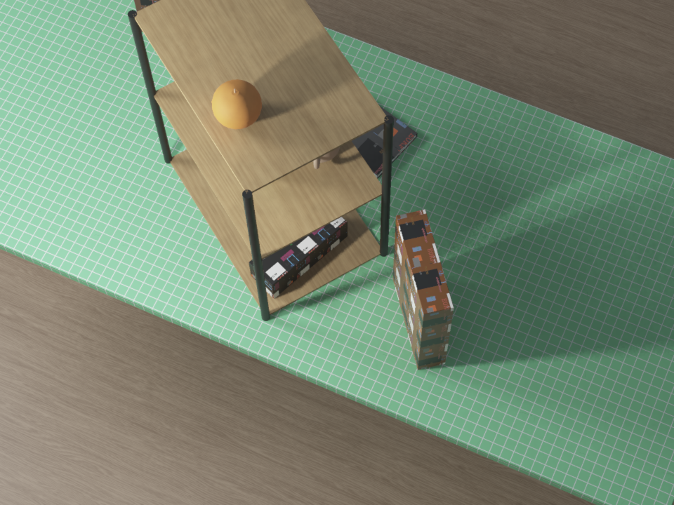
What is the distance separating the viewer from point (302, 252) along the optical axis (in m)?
2.89

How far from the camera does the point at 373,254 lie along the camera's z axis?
116.59 inches

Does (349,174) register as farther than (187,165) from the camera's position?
No

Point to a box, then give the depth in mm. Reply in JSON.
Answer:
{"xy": [422, 289], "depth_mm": 2619}

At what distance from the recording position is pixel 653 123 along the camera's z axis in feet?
13.56

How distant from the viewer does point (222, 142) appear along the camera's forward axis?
246.1cm

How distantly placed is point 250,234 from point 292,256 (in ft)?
1.15

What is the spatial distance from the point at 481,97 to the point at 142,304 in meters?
0.85

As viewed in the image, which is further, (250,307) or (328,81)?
(250,307)

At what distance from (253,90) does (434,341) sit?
24.56 inches

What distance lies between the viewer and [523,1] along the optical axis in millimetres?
4311

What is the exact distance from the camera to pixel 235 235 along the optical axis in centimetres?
298.3

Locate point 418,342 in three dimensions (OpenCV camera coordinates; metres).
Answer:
(0.154, 0.171, 2.762)

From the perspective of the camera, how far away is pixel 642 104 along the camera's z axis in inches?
163.71

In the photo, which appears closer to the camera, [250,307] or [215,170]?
[215,170]

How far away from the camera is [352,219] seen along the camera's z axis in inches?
117.92

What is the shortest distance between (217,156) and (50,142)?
0.51 m

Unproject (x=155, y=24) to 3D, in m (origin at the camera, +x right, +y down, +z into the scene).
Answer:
(-0.319, -0.402, 2.563)
